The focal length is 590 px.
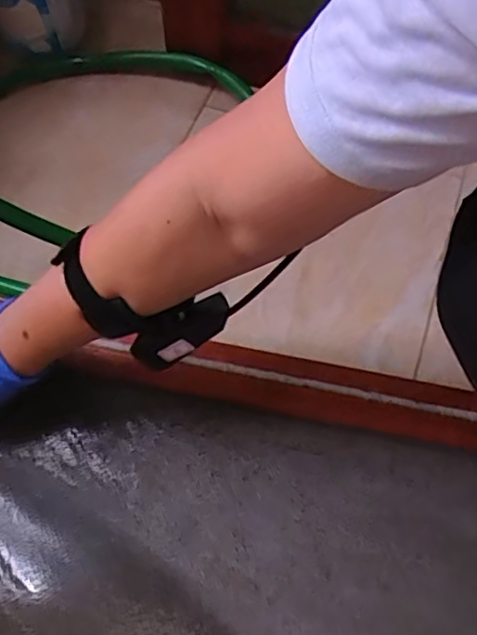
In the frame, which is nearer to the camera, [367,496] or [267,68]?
[367,496]

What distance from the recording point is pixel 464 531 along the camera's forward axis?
1.562 feet

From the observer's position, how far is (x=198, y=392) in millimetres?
513

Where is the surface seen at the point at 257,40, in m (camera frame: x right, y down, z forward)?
(0.022, -0.315, 0.654)

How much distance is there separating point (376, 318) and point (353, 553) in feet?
0.66

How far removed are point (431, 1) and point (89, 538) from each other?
443 millimetres

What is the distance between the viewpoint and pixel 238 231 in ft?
0.99

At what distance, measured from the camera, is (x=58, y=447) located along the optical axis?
506mm

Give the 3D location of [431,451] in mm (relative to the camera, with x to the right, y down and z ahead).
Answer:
(157, 108, 496)

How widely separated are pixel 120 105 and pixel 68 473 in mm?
414

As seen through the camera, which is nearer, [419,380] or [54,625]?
[54,625]

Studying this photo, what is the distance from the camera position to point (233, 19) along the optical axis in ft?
2.04

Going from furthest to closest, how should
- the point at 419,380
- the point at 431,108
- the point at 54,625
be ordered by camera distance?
1. the point at 419,380
2. the point at 54,625
3. the point at 431,108

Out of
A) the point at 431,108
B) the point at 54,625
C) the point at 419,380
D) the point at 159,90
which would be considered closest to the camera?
the point at 431,108

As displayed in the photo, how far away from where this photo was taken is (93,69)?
70.8 centimetres

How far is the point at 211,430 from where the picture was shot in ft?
1.66

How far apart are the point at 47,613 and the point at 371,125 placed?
1.388 ft

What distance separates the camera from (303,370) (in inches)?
20.41

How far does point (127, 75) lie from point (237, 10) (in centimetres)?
16.2

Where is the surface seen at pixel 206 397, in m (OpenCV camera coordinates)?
(-0.027, 0.067, 0.512)

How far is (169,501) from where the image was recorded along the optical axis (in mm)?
488

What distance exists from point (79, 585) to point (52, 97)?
52.9 cm

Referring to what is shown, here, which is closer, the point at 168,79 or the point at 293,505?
the point at 293,505
